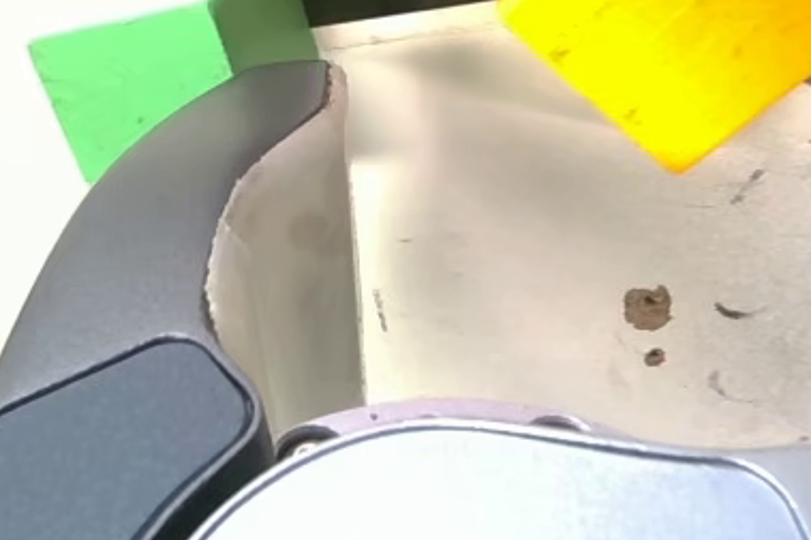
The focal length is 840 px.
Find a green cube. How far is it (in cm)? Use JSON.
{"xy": [114, 78], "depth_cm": 15.4}
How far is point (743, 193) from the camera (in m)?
0.17
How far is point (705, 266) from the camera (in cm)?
18.2
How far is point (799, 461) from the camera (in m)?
0.06
